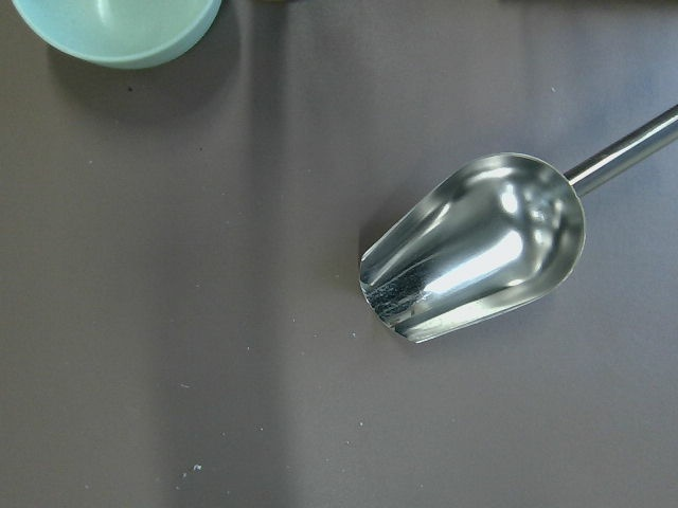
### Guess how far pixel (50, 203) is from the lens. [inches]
13.5 inches

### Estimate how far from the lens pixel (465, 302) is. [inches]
12.7 inches

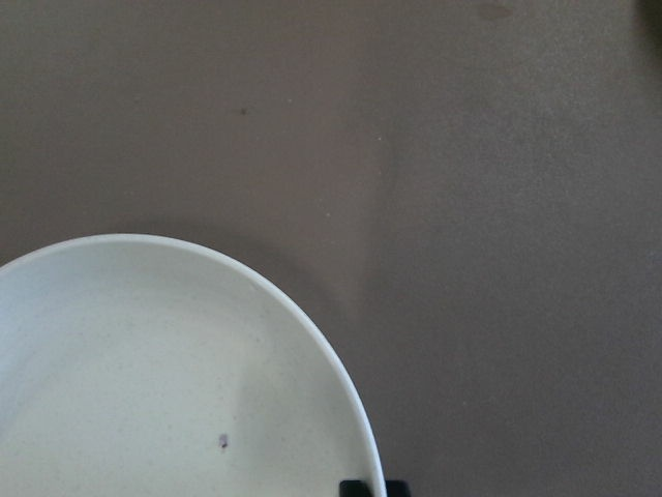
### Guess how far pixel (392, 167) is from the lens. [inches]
7.5 inches

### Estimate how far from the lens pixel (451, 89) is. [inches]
7.6 inches

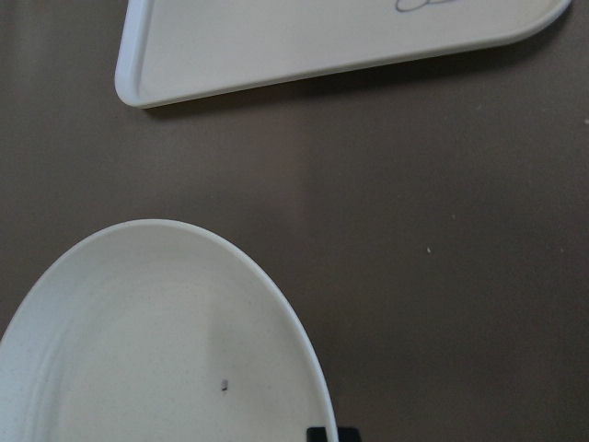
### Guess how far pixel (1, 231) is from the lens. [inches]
15.3 inches

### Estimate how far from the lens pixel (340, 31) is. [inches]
10.1 inches

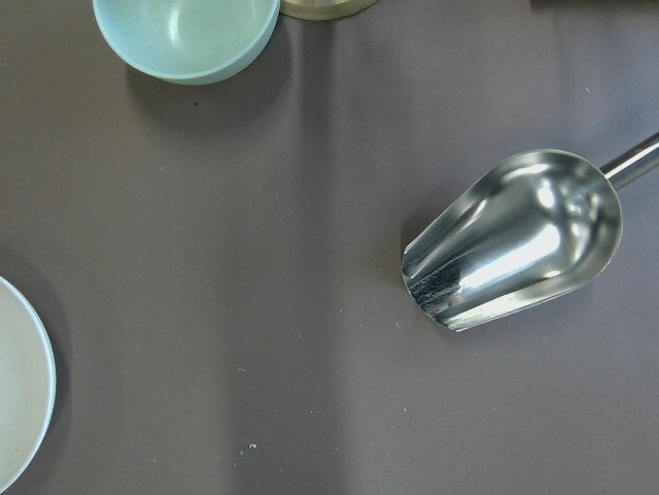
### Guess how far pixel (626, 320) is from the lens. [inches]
13.4 inches

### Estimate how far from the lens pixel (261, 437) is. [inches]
14.2 inches

